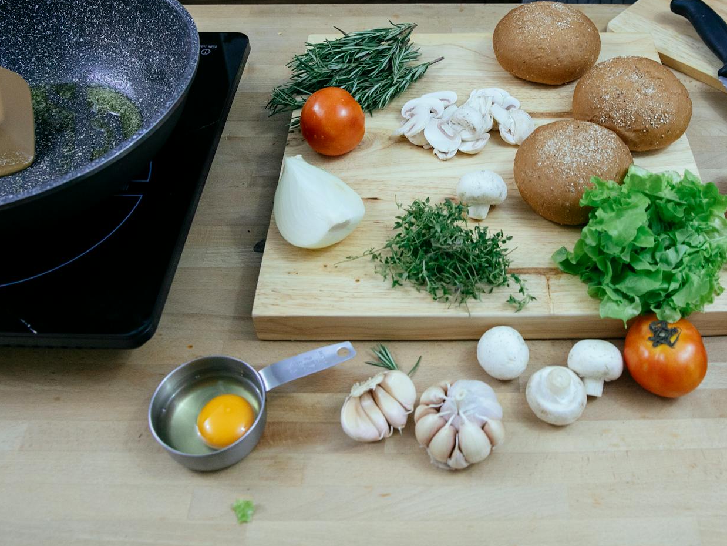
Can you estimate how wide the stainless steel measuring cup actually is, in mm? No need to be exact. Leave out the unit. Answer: 66
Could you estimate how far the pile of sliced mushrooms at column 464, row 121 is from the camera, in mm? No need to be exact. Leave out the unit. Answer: 746
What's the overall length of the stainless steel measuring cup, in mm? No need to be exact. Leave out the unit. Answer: 144
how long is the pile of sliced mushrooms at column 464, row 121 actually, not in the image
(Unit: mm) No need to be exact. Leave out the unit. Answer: 117
